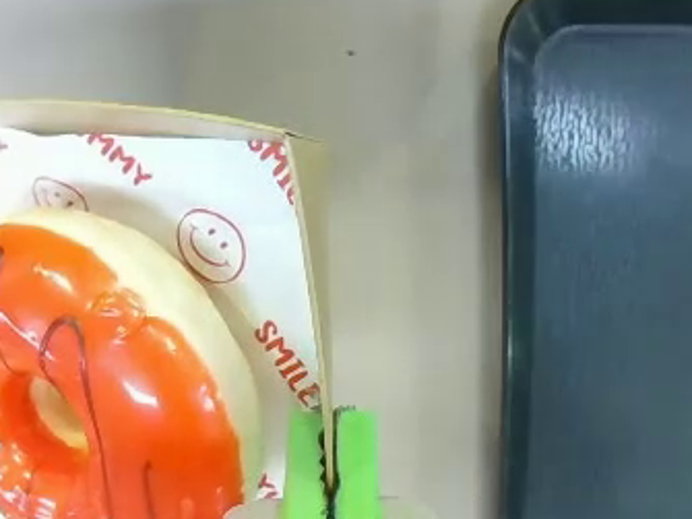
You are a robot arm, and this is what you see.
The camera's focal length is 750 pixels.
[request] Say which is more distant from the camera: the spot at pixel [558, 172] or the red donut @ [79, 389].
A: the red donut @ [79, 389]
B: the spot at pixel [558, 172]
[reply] B: the spot at pixel [558, 172]
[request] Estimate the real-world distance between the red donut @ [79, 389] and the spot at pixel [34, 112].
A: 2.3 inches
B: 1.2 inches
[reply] A: 2.3 inches
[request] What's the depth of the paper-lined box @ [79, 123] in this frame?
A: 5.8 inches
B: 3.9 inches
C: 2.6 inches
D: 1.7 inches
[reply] A: 5.8 inches
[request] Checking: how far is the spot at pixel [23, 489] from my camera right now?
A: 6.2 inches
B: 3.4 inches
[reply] A: 6.2 inches
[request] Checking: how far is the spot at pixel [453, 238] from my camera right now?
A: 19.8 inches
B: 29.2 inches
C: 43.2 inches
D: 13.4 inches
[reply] D: 13.4 inches
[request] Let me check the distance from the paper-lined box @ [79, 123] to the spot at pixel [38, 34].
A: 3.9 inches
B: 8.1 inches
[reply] B: 8.1 inches
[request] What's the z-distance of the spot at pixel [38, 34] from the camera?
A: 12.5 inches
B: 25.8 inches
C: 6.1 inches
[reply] A: 12.5 inches
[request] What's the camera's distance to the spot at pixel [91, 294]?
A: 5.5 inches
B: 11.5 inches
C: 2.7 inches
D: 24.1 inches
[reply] A: 5.5 inches
